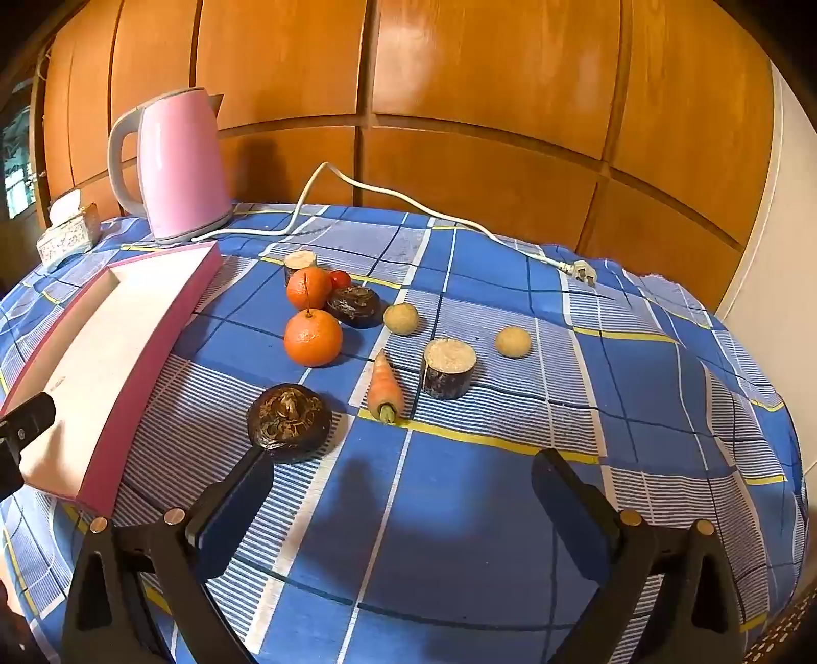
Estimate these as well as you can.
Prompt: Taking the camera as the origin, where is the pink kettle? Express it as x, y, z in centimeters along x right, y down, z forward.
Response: (-31.1, -26.1, 29.8)

